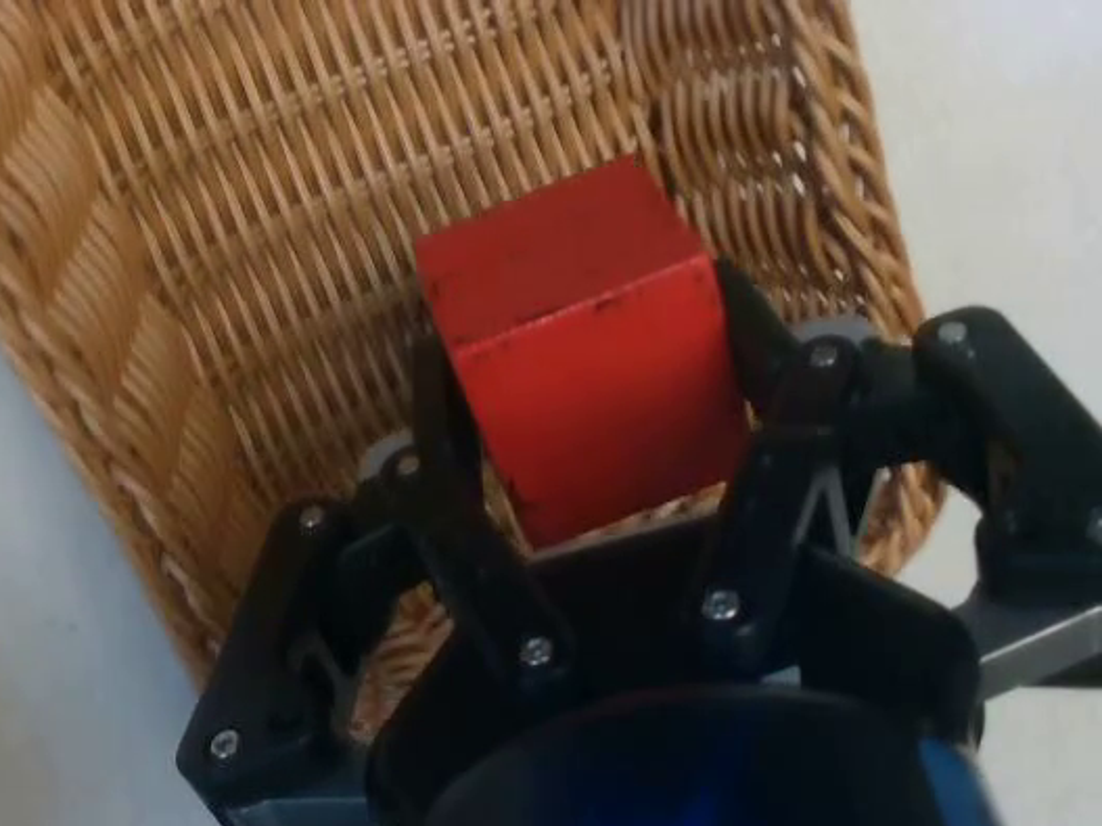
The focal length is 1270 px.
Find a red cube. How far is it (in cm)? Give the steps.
Pixel: (603, 387)
Opposite edges: (468, 400), (721, 299)
Apparent size = √((721 − 468)² + (400 − 299)²) = 272 px
Physical size ≈ 4.2 cm
Depth = focal length × physical size ÷ apparent size = 1270 × 4.2 ÷ 272 = 19.6 cm
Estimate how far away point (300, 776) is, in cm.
15.4
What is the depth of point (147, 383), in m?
0.289
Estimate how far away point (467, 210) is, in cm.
31.6
